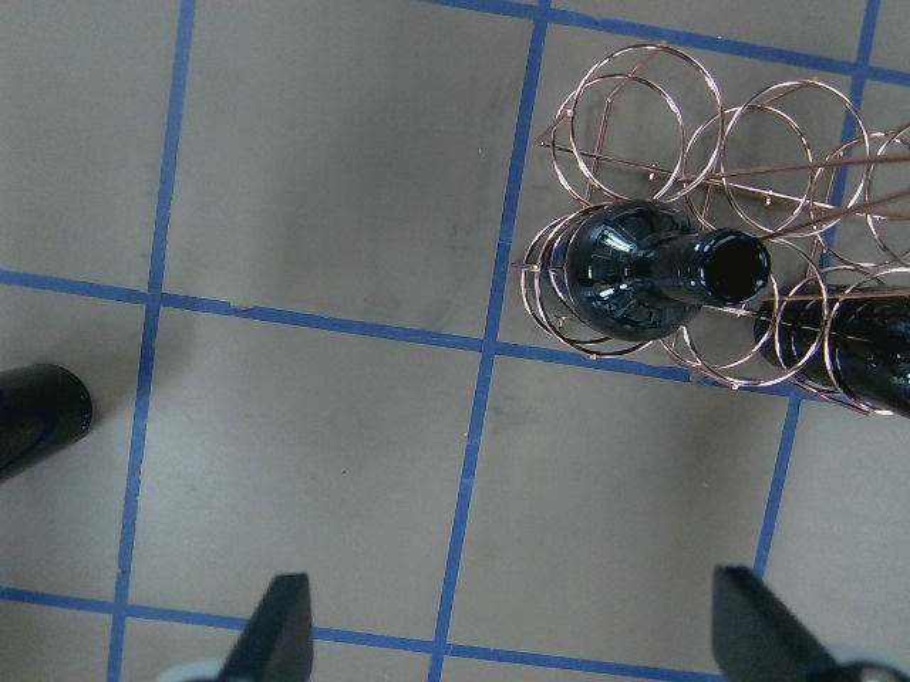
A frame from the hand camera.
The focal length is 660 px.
Q1. My fingers vs the bottle @ 633,269: how far apart, left to right?
(A) left: 7.0 centimeters
(B) right: 7.0 centimeters
A1. B

Q2. Along the direction of approach, how far does the bottle @ 633,269 lie ahead of the tips?
(A) 15.8 centimeters
(B) 27.2 centimeters
A2. A

Q3. wrist view, how much up or down to line the jaws with the bottle @ 633,269?
(A) up: 7.4 centimeters
(B) down: 7.4 centimeters
A3. A

